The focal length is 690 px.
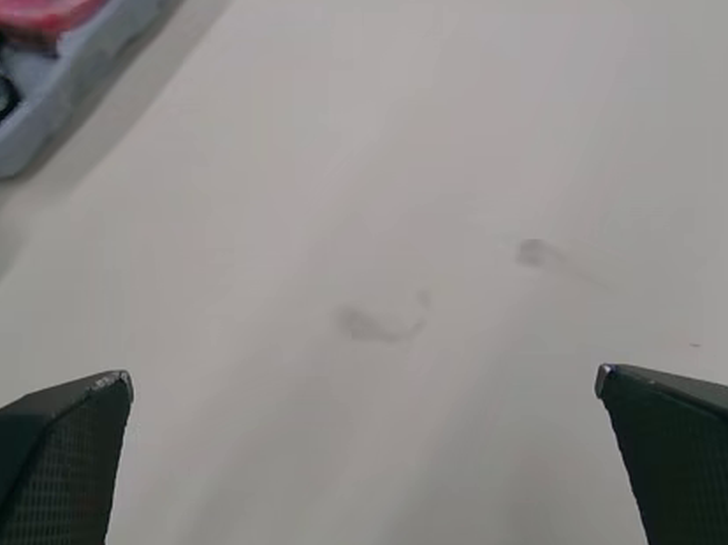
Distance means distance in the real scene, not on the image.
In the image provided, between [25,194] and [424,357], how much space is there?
0.15 m

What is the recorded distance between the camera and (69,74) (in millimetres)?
233

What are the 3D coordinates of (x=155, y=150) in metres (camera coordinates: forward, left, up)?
(0.240, 0.074, 0.043)

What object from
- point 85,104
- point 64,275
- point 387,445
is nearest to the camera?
point 387,445

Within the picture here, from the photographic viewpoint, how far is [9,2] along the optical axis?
24.2 cm

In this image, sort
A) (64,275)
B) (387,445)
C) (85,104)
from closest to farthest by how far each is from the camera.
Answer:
(387,445)
(64,275)
(85,104)

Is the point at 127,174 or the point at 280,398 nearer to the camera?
the point at 280,398

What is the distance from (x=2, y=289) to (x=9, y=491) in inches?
7.18

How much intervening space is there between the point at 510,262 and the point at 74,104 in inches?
6.41

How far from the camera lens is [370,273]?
0.681 feet

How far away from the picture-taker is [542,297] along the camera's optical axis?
198 millimetres

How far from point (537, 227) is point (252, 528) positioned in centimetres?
11.9

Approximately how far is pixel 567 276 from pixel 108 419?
0.14 m

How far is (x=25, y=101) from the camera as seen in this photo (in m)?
0.23

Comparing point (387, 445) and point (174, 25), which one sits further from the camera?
point (174, 25)

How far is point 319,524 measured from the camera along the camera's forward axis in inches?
6.87

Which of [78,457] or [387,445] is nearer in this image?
[78,457]

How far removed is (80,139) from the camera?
24.7 cm

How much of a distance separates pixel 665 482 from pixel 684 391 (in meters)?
0.01

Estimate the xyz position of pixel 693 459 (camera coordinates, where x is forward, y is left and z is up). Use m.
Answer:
(0.081, -0.038, -0.022)

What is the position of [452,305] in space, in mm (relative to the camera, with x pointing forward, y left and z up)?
(200, -25, -10)

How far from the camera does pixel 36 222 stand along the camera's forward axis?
23.0 centimetres

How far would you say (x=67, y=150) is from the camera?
9.63 inches
